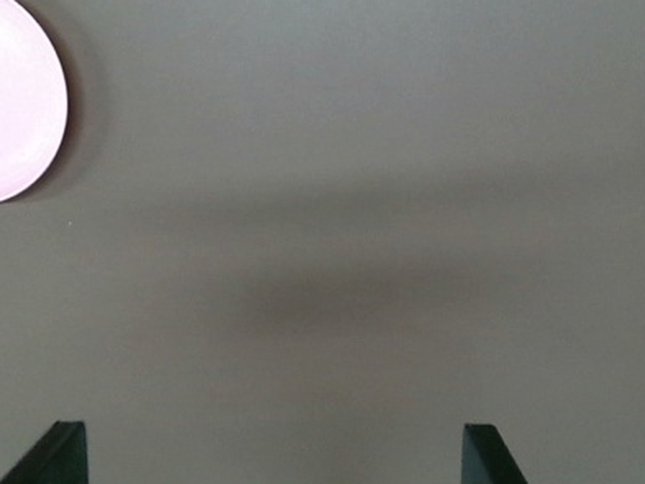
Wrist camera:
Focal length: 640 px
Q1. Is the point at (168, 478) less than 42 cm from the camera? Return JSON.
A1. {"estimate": false}

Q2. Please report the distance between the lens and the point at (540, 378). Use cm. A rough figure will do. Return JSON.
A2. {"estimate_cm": 62}

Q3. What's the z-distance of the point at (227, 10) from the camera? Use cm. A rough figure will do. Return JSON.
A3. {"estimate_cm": 53}

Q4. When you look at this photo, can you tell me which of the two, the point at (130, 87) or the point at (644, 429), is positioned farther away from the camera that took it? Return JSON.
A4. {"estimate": "point at (644, 429)"}

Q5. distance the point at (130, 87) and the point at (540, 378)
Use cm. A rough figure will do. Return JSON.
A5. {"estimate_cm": 47}

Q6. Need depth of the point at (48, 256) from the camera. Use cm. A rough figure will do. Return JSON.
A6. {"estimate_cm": 61}

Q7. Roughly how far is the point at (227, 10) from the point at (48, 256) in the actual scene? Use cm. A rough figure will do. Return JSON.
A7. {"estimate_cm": 29}

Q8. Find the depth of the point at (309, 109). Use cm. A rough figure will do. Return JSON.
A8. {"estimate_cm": 55}

